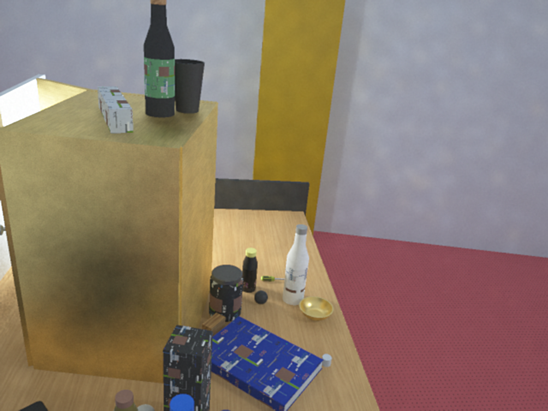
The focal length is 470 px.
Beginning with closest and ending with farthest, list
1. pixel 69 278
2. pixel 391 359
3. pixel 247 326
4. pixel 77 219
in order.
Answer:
pixel 77 219, pixel 69 278, pixel 247 326, pixel 391 359

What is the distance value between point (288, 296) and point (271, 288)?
0.088 meters

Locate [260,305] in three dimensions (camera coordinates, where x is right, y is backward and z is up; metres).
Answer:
(-0.037, -1.290, -0.276)

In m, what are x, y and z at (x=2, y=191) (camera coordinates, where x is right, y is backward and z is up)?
(-0.493, -0.846, 0.026)

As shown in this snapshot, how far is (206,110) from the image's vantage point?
1.046 m

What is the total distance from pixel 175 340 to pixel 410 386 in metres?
1.582

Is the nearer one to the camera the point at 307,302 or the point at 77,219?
the point at 77,219

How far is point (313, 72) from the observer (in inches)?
105.54

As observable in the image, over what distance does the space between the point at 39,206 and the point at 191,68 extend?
0.400m

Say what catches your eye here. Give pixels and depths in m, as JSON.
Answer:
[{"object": "bottle", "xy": [296, 268], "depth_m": 1.255}, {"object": "bowl", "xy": [316, 308], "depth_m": 1.291}, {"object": "cup", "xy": [187, 85], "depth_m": 0.978}]

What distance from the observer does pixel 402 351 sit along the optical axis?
2.295m

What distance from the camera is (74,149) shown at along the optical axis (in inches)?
31.46

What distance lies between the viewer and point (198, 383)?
32.86 inches

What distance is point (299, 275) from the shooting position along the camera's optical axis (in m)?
1.264

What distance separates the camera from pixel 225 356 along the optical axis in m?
1.060

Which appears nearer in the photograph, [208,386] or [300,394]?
[208,386]

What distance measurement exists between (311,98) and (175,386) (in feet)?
7.092

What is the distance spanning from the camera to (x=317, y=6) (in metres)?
2.534
